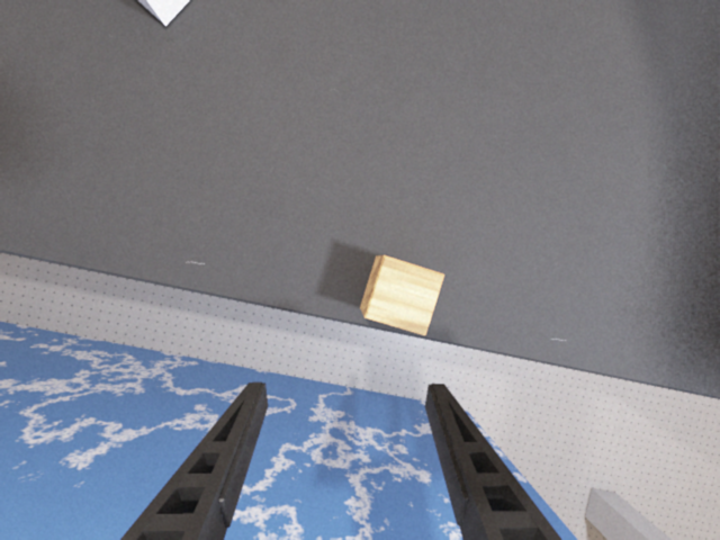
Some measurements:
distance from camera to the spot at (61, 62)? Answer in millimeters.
176 millimeters
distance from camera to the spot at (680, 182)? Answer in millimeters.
206 millimeters
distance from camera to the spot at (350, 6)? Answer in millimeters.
187 millimeters
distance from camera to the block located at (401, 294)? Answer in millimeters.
160 millimeters
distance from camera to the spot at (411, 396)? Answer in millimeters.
892 millimeters
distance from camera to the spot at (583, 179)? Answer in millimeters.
201 millimeters
